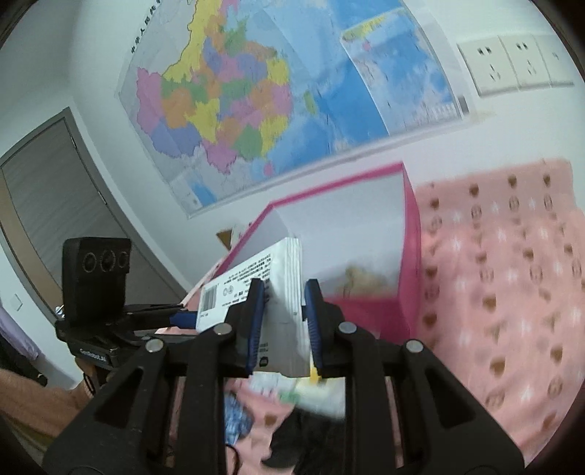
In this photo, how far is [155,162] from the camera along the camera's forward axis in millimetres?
747

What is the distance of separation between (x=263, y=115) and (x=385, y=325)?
0.42 meters

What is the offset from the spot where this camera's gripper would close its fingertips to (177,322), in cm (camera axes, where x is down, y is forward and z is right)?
(5.7, 6.6, -10.8)

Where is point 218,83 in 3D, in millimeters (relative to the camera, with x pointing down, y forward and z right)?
(-322, 407, -144)

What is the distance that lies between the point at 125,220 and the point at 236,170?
1186 millimetres

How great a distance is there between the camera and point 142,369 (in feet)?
0.18

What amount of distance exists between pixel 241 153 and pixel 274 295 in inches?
17.85

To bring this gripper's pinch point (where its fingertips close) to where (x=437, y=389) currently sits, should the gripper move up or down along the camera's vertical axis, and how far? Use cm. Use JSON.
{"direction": "down", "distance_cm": 1.7}

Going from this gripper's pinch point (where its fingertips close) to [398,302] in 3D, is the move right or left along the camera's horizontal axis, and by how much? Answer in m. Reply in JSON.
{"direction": "right", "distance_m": 0.088}

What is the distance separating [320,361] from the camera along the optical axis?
70 millimetres

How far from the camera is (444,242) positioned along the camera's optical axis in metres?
0.27

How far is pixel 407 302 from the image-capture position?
172mm

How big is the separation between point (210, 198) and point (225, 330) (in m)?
0.66

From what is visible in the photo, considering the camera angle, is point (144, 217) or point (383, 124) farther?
point (144, 217)

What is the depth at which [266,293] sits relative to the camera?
13.0cm

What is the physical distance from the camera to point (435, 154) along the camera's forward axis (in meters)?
0.29

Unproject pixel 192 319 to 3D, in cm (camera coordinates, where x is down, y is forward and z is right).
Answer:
(8.7, 19.4, -8.9)

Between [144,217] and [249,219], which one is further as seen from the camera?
[144,217]

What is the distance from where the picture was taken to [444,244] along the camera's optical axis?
0.887ft

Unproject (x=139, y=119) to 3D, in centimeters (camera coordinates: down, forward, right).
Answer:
(-40.6, 63.0, -52.9)

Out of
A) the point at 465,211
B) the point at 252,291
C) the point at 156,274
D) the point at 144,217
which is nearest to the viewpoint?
the point at 252,291

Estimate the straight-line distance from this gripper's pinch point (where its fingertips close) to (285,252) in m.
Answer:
0.03

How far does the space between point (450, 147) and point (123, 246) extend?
467 mm

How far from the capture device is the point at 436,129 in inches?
10.64

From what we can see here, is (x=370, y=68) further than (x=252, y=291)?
Yes

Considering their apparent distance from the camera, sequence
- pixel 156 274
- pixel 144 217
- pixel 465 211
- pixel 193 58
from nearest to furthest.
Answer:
pixel 465 211 < pixel 193 58 < pixel 144 217 < pixel 156 274

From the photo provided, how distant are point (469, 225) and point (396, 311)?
9.40 inches
